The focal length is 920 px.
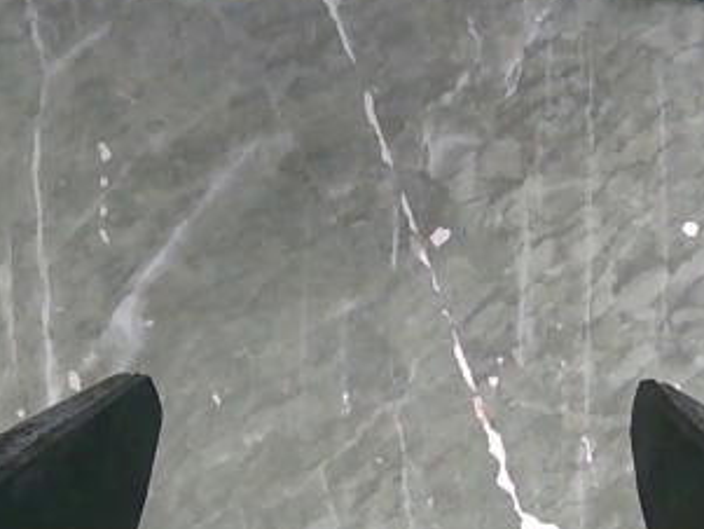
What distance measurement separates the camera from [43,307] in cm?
32.8

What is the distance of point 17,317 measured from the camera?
1.069 ft

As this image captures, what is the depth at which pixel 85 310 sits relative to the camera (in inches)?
13.02

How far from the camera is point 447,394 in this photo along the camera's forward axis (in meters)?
0.351

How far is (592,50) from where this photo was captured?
38.7 centimetres

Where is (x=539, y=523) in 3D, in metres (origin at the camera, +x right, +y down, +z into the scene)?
(0.073, 0.101, 0.349)

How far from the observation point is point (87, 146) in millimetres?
340

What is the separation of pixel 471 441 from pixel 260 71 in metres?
0.163

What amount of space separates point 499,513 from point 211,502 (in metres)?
0.109

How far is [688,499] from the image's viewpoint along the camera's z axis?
4.51 inches

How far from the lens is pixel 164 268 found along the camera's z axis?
1.109ft

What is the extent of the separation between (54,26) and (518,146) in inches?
7.17

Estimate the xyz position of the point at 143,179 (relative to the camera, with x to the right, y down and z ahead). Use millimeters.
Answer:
(-75, -31, 342)

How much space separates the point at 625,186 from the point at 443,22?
102 millimetres

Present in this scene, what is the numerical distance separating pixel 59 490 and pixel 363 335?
0.236 meters

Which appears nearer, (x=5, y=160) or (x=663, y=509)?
(x=663, y=509)

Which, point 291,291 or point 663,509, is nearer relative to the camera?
point 663,509

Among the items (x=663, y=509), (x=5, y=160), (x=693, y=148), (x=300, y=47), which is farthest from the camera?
(x=693, y=148)

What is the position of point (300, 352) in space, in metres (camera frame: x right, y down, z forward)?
(-0.019, 0.033, 0.343)

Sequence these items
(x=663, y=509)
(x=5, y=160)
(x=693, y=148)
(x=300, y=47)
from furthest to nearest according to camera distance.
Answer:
(x=693, y=148), (x=300, y=47), (x=5, y=160), (x=663, y=509)

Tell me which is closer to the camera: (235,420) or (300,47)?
(235,420)

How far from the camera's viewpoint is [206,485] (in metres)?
0.329

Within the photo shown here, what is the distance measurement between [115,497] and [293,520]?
0.205m
